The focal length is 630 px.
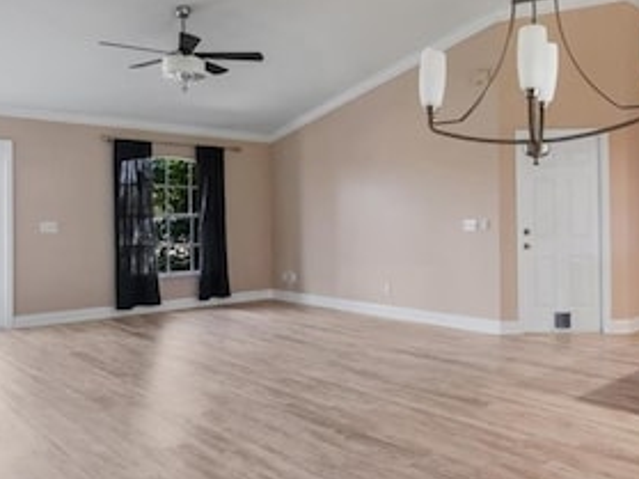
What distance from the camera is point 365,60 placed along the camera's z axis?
685cm

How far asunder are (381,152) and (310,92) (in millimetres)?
1206

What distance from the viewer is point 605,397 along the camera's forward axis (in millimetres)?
3851

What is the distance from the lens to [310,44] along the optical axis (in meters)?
6.36

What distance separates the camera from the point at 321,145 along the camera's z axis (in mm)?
8335

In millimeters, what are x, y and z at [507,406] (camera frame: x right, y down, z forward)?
(1167, 1021, 3801)

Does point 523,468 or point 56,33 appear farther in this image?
point 56,33

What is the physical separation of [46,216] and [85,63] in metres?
2.19

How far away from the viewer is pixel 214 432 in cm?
371

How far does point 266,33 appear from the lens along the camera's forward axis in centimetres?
605

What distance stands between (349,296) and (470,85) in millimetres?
3063

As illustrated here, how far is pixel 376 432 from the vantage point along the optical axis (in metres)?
3.53

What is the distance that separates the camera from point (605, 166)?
570cm

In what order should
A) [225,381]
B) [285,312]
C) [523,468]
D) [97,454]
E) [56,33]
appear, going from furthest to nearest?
[285,312]
[56,33]
[225,381]
[97,454]
[523,468]

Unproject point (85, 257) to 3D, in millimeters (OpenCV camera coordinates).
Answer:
(-2711, 196, 8123)

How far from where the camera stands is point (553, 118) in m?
5.78

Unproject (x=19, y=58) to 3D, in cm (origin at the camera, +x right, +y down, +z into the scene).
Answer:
(-269, -168, 623)

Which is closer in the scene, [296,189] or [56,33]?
[56,33]

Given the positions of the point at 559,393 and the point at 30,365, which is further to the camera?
the point at 30,365

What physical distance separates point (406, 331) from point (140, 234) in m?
3.78

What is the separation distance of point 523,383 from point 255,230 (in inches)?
225

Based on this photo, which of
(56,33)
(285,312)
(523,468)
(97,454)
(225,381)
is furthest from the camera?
(285,312)

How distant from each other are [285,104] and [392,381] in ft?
15.1
